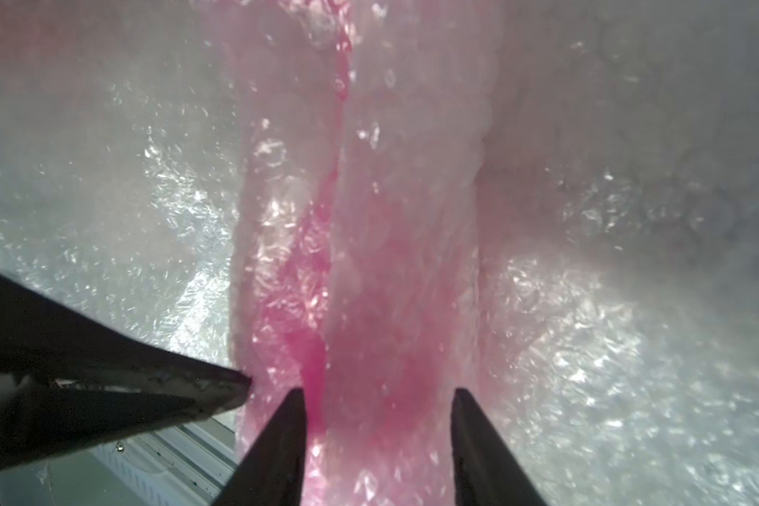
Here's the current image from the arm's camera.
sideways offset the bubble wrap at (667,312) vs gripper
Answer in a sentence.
The left-right offset of the bubble wrap at (667,312) with respect to the end effector is 97 mm right.
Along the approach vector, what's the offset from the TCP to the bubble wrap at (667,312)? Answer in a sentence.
Along the gripper's pointing direction, the bubble wrap at (667,312) lies ahead of the fingertips by 36 mm.
